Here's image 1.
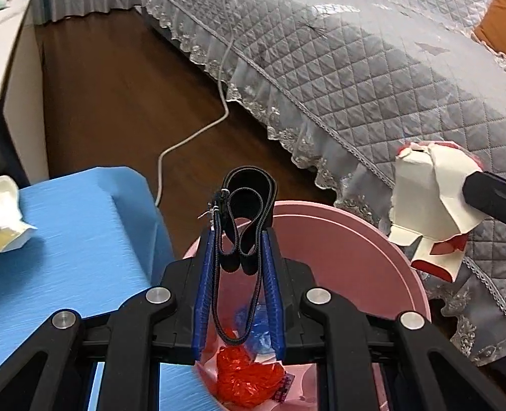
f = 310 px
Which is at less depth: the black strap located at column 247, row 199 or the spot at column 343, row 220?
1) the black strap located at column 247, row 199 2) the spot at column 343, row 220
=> 1
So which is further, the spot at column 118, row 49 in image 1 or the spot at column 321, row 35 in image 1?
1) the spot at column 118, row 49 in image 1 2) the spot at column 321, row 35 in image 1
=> 1
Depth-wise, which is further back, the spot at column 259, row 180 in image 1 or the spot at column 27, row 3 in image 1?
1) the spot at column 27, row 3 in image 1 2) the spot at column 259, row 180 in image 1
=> 1
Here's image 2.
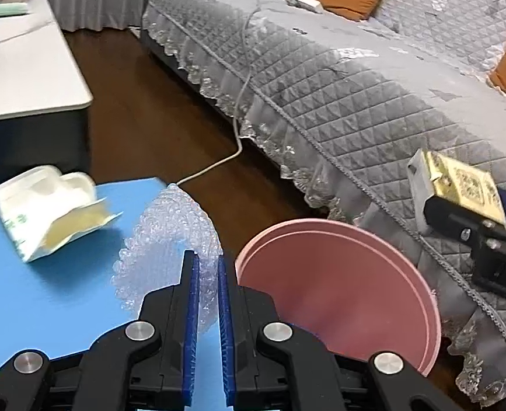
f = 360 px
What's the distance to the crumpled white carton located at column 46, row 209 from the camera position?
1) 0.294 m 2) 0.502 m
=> 1
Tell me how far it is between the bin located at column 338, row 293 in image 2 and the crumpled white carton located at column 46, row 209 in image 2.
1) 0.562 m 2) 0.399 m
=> 2
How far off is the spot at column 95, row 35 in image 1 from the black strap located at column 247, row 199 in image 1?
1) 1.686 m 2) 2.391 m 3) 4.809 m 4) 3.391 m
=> 1
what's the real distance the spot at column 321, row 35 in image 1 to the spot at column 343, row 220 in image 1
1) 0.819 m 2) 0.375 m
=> 2
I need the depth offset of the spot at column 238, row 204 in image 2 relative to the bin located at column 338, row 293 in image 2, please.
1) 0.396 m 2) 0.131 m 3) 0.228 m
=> 1
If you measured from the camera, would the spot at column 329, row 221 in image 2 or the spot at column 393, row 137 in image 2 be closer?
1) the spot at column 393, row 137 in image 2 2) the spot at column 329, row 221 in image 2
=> 2
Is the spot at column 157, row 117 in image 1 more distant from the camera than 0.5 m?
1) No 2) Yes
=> 2
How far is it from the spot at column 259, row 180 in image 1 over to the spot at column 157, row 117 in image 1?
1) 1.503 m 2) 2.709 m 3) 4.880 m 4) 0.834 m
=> 4
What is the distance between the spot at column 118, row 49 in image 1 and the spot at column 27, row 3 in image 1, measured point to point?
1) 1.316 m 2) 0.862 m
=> 2
